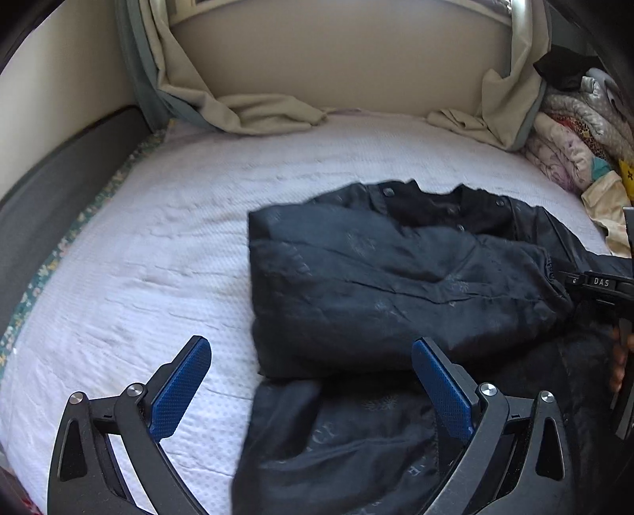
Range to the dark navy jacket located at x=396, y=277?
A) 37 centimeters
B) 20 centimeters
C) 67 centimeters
B)

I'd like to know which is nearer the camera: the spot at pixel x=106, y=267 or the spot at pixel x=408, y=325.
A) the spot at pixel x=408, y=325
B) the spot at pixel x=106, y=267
A)

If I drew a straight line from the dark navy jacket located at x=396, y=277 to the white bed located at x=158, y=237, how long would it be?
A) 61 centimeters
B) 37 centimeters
B)

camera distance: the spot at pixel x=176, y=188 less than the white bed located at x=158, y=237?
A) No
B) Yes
A)

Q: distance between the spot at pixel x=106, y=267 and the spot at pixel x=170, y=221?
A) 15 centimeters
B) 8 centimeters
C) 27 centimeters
A)

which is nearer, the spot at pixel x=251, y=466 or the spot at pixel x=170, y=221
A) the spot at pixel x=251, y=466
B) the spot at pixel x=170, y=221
A)

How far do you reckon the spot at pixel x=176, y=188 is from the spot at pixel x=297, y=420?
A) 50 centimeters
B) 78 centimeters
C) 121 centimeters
A)

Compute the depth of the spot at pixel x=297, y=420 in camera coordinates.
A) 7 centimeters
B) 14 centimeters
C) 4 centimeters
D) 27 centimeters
B)

